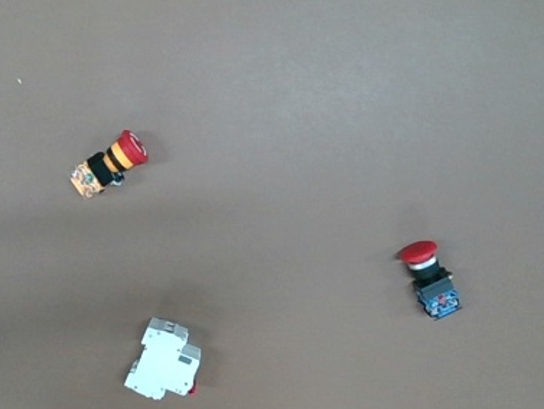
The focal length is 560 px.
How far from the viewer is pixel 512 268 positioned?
62.0cm

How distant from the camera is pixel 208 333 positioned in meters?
0.610

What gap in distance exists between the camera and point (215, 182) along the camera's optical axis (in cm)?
59.1

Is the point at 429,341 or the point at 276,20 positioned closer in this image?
the point at 276,20

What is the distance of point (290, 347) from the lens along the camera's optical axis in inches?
24.29

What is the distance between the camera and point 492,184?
608mm

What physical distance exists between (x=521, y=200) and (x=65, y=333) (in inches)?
20.23

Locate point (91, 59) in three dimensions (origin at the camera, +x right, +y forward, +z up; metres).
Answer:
(-0.184, 0.569, 0.147)

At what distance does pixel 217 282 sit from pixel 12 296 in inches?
9.06

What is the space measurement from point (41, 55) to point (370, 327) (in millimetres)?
452

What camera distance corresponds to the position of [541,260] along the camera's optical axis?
2.038 feet

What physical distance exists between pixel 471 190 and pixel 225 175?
257 millimetres

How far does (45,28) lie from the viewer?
0.562 metres

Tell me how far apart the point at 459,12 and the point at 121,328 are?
18.86 inches

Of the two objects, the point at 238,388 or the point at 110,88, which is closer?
the point at 110,88

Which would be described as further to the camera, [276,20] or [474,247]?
[474,247]

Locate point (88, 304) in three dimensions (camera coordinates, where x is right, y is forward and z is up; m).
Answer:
(-0.204, 0.598, -0.110)

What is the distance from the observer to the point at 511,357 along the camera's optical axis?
0.633m

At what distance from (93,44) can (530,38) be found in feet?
1.433

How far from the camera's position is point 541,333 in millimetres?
631

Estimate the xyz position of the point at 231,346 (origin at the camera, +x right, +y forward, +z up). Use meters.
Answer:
(-0.045, 0.613, -0.158)
